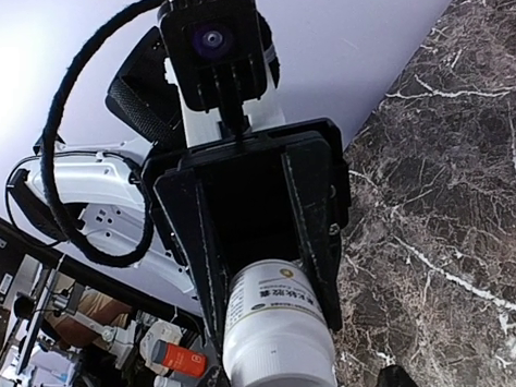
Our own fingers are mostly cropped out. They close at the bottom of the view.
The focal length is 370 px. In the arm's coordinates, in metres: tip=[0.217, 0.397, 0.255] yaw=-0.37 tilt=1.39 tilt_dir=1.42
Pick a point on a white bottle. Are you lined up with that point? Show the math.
White bottle: at (278, 340)
Where the gripper would land if it went straight down: (304, 383)
Gap right in the image ≈ 0.004 m
Gap up in the image ≈ 0.008 m
Image right, in the arm's axes = (cos(yaw), sin(yaw)) = (cos(-0.37), sin(-0.37)) = (0.932, -0.362)
Image up, in the arm's axes = (-sin(yaw), cos(yaw)) = (0.362, 0.932)
Move = gap right × image right + gap up × image up = 0.004 × (0.932, -0.362) + 0.008 × (0.362, 0.932) = (0.007, 0.006) m
New position = tip + move = (0.217, 0.397) + (0.007, 0.006) = (0.224, 0.403) m
Length of the move = √(0.007² + 0.006²) = 0.009 m
Lined up (within 0.02 m)? 0.009 < 0.02, so yes
